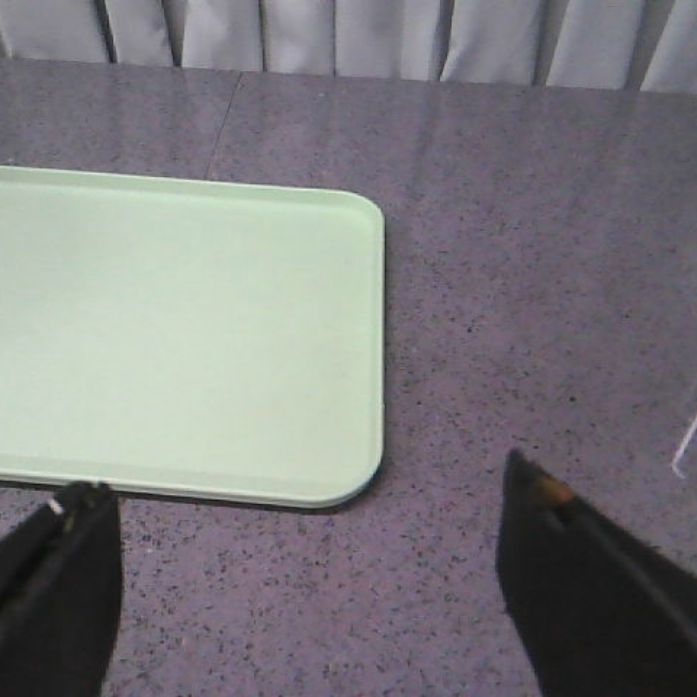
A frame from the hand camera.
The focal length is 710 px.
Prompt: Measure the gap from the fingertips to the tray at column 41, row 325. I need it in cm. Round it. Number only.
Response: 33

